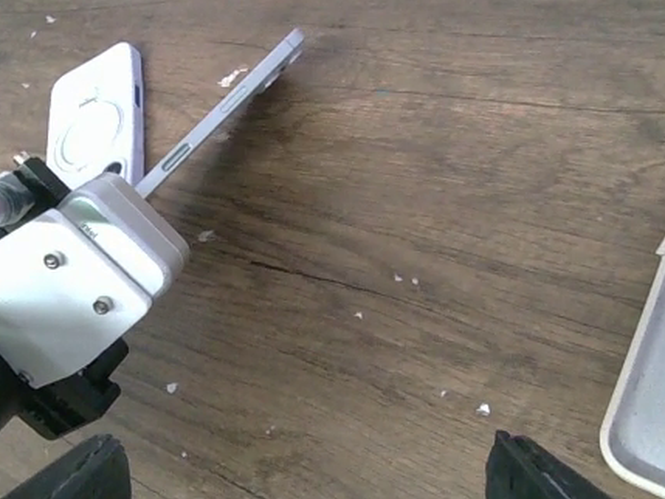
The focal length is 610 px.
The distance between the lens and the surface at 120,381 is 32.0cm.
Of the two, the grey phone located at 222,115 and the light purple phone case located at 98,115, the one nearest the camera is the grey phone.
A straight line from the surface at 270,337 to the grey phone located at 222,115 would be 11.3cm long.
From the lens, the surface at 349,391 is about 27.0cm away.
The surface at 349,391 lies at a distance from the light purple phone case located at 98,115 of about 26.3cm.
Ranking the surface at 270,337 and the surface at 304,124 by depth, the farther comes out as the surface at 304,124.
